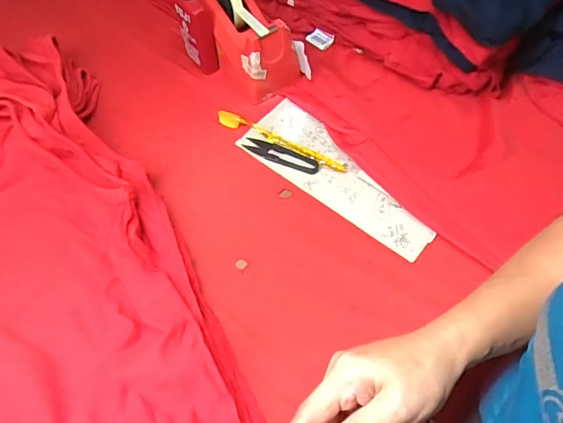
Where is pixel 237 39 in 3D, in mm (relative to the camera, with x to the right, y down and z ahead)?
(-55, -214, 552)

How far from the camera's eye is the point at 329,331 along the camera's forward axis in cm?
43.8

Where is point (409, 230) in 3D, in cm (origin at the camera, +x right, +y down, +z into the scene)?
(13.9, 2.0, 48.3)

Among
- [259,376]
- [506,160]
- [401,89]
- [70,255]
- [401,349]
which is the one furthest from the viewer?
[401,89]

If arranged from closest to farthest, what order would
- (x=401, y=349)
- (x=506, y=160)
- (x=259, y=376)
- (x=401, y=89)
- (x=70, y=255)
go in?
(x=401, y=349) → (x=259, y=376) → (x=70, y=255) → (x=506, y=160) → (x=401, y=89)

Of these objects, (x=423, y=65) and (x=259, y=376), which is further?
(x=423, y=65)

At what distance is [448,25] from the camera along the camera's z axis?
484 mm

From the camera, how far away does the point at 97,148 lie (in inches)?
20.25

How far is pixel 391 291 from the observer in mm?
454

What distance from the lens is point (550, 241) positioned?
352 mm

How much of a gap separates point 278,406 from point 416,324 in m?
0.154

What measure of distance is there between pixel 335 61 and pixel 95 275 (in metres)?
0.411

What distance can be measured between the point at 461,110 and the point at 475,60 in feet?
0.217

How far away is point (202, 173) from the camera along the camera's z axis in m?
0.538

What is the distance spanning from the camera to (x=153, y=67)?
2.064 ft

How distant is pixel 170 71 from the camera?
62.2cm

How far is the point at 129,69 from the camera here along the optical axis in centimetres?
62.8

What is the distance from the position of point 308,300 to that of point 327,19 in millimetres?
403

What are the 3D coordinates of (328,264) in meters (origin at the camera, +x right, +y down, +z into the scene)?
(0.051, 0.057, 0.476)

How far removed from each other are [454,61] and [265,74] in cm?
22.8

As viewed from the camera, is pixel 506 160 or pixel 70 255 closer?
pixel 70 255

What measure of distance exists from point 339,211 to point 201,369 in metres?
0.228

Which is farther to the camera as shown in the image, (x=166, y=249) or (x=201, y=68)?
(x=201, y=68)
